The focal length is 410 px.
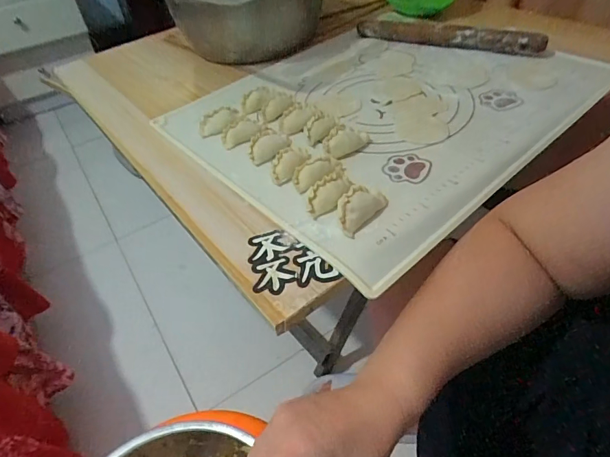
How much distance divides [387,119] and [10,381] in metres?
0.735

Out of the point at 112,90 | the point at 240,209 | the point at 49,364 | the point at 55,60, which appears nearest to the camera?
the point at 240,209

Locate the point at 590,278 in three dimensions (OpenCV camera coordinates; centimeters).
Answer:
(23.6, 4.2, 33.9)

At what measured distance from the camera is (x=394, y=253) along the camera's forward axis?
359 mm

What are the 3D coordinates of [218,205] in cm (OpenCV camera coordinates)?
(-8.9, -2.4, 42.3)

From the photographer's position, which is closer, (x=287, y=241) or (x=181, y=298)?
(x=287, y=241)

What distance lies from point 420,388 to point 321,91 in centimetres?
41.7

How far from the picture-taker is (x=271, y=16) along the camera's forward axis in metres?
0.598

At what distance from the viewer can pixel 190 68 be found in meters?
0.690

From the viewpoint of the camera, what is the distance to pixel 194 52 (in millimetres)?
708

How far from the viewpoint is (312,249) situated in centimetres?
36.4

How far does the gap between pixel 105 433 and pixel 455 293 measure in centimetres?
91.8

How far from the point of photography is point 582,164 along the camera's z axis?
33.0 centimetres

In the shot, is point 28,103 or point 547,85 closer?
point 547,85

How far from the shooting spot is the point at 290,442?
248 mm

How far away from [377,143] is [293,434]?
1.073ft

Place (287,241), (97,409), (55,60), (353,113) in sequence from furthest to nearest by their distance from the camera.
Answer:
(55,60) → (97,409) → (353,113) → (287,241)

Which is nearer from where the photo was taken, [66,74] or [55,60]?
[66,74]

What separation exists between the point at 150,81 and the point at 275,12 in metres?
0.221

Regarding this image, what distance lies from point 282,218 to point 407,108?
0.783 ft

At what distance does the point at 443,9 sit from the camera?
0.719 meters

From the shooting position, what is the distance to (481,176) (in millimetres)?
419

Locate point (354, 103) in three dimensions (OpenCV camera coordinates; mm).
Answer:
(65, -164, 538)
